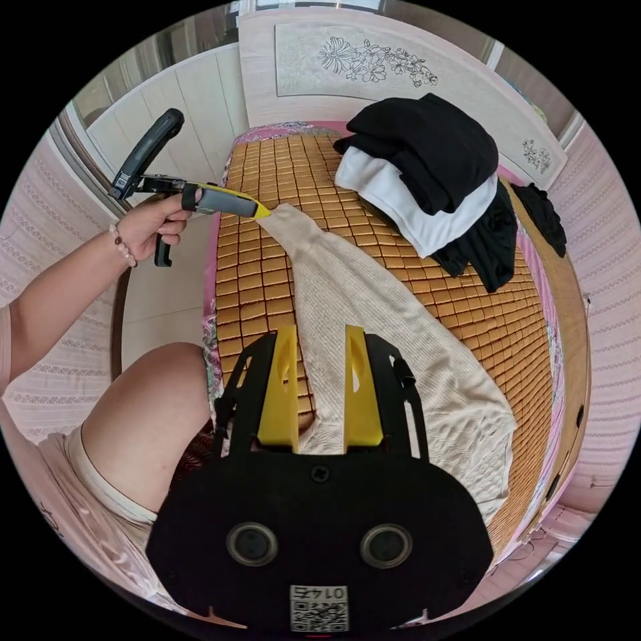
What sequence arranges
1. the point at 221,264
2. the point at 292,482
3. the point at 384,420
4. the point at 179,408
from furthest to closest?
the point at 221,264 > the point at 179,408 > the point at 384,420 > the point at 292,482

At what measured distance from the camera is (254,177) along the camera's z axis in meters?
0.347

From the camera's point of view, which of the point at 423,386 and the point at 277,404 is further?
the point at 423,386

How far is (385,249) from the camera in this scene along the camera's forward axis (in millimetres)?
321

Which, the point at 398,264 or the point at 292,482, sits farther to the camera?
the point at 398,264

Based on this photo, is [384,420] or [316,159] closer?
[384,420]

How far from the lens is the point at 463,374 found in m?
0.271

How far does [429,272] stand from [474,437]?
333 millimetres

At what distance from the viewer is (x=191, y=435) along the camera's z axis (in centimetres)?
23.5

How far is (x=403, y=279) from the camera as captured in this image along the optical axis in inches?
12.26

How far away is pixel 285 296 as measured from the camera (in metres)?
0.290

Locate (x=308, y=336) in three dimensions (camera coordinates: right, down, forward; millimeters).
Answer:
(-21, 12, 269)

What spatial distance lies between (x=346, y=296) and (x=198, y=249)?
3.551 ft

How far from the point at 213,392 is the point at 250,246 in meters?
0.257

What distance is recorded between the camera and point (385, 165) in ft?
0.669

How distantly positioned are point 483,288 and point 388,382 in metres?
0.432

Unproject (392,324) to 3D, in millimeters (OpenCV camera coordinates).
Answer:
(107, -4, 278)

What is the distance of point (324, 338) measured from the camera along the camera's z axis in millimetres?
268

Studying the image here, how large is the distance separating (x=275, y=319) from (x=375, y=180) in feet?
0.869

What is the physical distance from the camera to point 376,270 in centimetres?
29.6

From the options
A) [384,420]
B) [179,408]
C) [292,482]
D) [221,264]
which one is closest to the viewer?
[292,482]

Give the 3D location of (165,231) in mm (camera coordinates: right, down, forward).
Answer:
(-210, -129, 179)

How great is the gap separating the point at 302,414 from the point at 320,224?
12.89 inches
